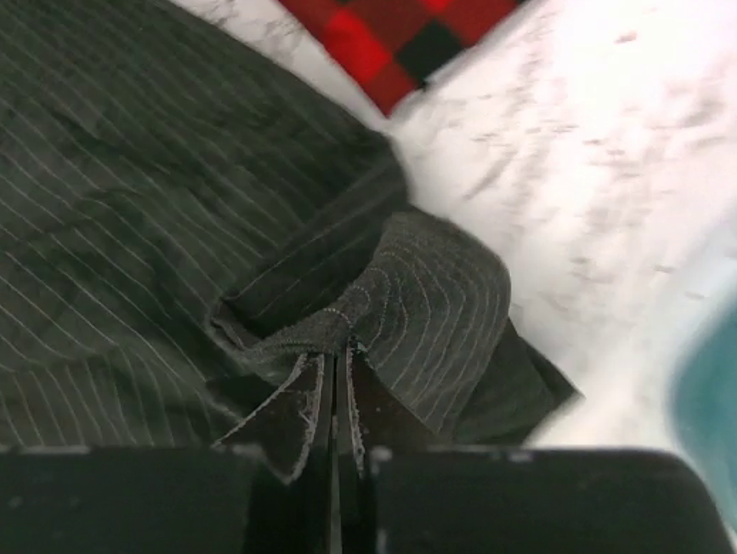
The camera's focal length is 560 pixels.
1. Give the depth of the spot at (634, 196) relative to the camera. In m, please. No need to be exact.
It's 0.36 metres away.
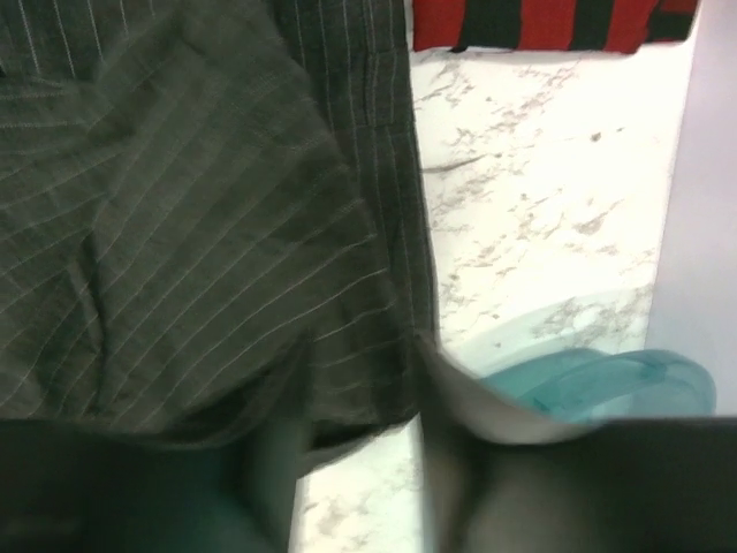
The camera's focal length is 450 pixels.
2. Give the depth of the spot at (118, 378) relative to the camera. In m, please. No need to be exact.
It's 0.22 metres away.
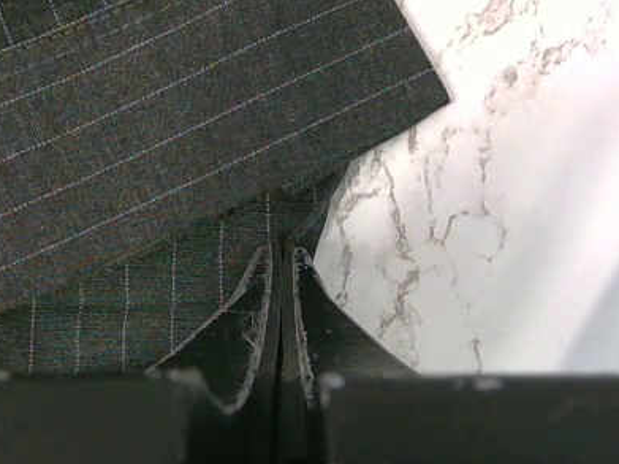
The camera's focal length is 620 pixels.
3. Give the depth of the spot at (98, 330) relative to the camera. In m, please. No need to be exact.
It's 0.15 metres away.
